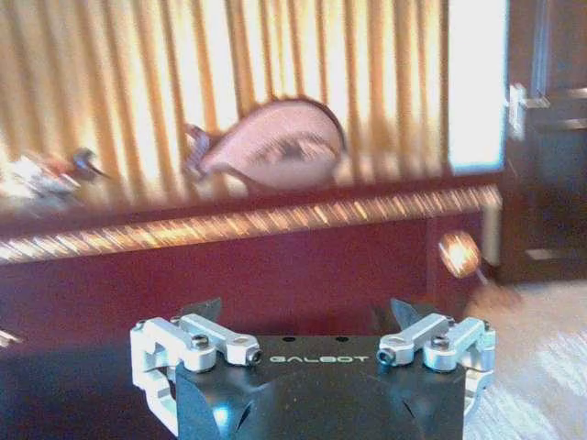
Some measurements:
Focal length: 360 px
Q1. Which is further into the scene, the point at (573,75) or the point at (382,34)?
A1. The point at (382,34).

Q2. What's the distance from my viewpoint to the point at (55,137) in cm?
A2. About 228 cm.

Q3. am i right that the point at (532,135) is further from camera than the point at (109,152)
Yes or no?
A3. No.

